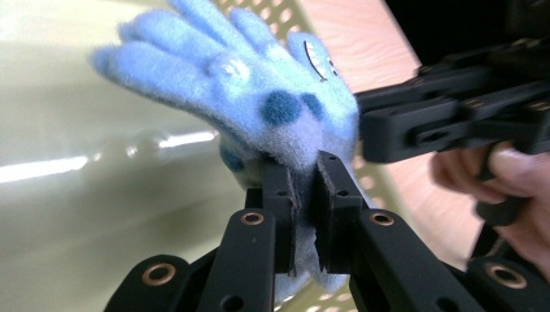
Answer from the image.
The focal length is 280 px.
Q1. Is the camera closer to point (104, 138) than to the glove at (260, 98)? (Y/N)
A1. N.

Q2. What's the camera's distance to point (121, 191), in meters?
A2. 0.160 meters.

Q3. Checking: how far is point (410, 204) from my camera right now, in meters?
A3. 0.353 meters.

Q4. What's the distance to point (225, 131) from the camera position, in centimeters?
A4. 9.3 centimeters.

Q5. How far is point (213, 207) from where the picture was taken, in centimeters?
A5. 19.1 centimeters.

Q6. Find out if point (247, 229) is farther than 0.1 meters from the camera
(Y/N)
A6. N.

